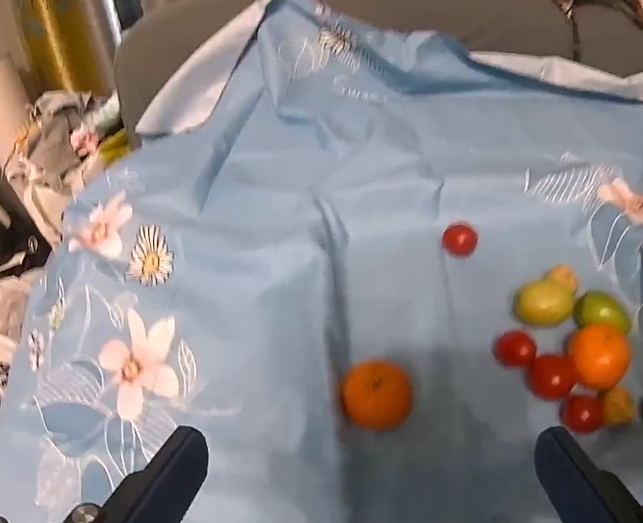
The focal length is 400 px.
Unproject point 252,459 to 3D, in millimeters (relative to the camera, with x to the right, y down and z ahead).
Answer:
(-45, 118, 215)

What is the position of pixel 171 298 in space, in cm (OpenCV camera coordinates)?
(-12.6, 2.8, 31.1)

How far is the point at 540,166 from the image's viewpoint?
0.377 metres

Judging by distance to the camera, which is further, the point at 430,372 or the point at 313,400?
the point at 430,372

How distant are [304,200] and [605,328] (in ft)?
0.818

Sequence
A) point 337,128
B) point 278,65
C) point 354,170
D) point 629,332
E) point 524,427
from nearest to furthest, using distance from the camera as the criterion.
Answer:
point 524,427 → point 629,332 → point 354,170 → point 337,128 → point 278,65

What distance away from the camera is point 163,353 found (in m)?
0.279

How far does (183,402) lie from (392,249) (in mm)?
202

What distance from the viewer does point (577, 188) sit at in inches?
12.53

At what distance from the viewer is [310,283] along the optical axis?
0.900 ft

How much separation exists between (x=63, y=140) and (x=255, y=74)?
342 millimetres

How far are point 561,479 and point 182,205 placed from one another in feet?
1.276

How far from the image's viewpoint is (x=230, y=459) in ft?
0.715

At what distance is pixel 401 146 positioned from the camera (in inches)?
15.16

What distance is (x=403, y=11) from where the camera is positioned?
1.593 feet

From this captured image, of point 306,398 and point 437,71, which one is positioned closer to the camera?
point 306,398

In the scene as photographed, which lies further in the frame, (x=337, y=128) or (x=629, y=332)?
(x=337, y=128)

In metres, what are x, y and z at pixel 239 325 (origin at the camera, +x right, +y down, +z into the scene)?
(-0.062, 0.047, 0.287)

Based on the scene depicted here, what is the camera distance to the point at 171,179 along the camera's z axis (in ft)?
1.394

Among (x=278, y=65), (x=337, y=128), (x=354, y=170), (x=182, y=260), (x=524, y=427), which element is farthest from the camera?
(x=278, y=65)

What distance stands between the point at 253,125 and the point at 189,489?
469mm

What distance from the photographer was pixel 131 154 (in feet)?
1.704

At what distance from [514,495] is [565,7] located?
27.65 inches
